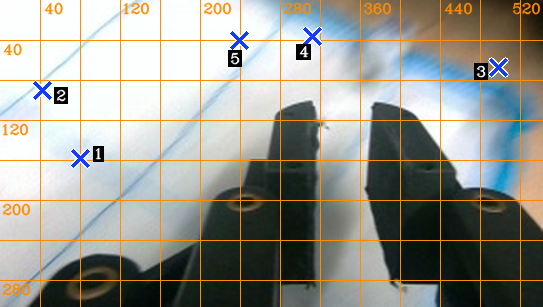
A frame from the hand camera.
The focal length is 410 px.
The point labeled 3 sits 0.163 meters from the camera.
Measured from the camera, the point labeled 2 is 0.139 meters away.
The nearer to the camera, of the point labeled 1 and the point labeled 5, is the point labeled 1.
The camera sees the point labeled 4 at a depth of 0.161 meters.
